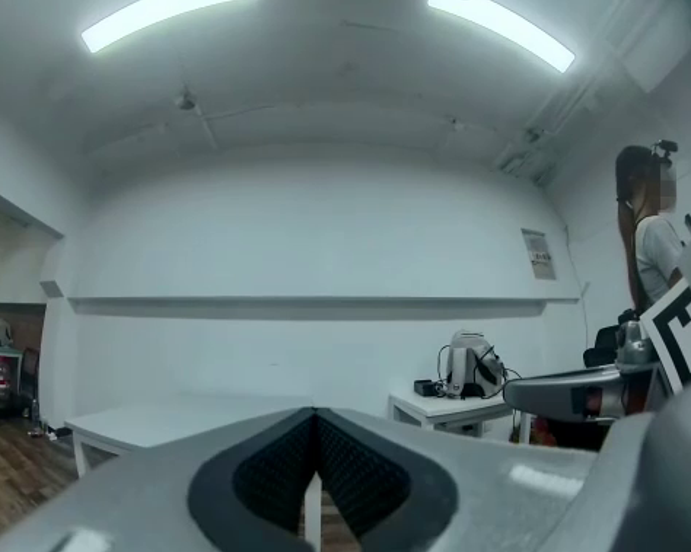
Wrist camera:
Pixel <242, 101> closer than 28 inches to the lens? no
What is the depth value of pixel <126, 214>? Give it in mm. I'd say 1469 millimetres.
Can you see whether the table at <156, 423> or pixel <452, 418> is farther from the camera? It's pixel <452, 418>.
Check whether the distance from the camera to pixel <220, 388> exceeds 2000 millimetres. no
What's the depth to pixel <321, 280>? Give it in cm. Around 152.9 centimetres.
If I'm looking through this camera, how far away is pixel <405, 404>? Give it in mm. Its depth is about 1209 millimetres.
